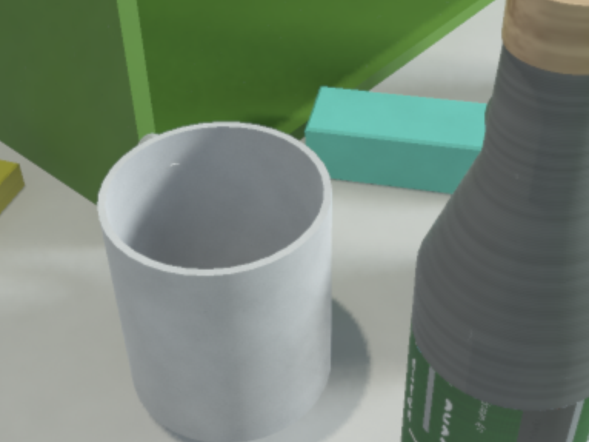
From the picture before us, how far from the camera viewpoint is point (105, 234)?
13.35 inches

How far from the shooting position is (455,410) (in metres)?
0.269

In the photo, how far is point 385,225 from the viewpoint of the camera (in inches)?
19.03

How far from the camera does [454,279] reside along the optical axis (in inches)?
9.73

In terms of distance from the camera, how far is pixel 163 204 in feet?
1.315

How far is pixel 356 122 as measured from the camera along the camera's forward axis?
49.4cm

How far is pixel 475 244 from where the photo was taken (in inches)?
9.43
